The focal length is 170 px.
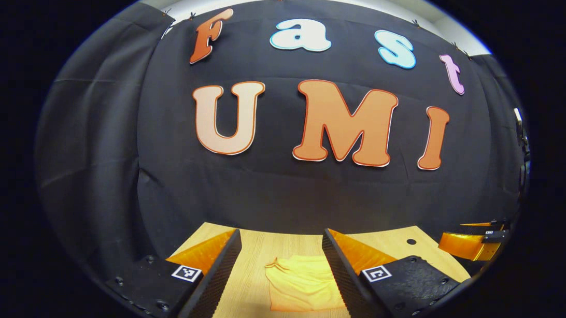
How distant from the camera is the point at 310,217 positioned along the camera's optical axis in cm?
61.5

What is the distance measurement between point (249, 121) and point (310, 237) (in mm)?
567

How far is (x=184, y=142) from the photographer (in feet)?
2.000

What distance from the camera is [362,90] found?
45.4cm

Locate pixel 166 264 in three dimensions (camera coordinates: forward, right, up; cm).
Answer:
(6.2, -7.2, -7.4)

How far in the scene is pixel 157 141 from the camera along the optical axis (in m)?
0.570

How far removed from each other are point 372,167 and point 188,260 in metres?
0.579

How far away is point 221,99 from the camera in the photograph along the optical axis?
56.6cm

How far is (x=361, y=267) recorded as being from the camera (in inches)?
2.91

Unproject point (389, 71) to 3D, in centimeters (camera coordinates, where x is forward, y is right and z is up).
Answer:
(41.5, 37.4, 35.1)

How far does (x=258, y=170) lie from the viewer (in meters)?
0.598

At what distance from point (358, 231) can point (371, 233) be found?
0.206 feet

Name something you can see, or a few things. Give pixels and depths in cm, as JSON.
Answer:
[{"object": "compact shirt", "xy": [302, 283], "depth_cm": 34.7}]

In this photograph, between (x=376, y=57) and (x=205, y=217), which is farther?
(x=205, y=217)

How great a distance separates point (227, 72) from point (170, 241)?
937 mm

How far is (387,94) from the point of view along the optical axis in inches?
17.07

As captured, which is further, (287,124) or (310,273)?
(287,124)

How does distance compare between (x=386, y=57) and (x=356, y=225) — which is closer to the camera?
(x=386, y=57)
